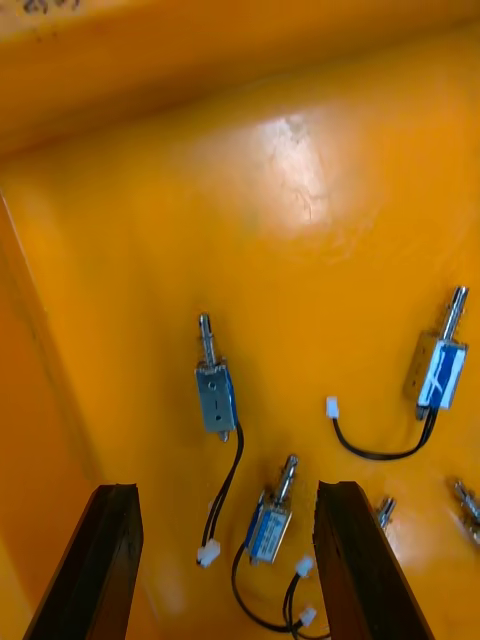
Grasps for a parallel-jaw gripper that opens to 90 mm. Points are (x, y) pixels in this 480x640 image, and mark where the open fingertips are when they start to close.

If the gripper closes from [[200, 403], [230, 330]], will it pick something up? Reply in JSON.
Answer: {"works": false, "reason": "finger_hits_object"}

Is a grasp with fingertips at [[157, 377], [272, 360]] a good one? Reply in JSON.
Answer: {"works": true}

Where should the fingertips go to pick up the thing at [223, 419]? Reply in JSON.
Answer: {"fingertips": [[174, 371], [256, 364]]}

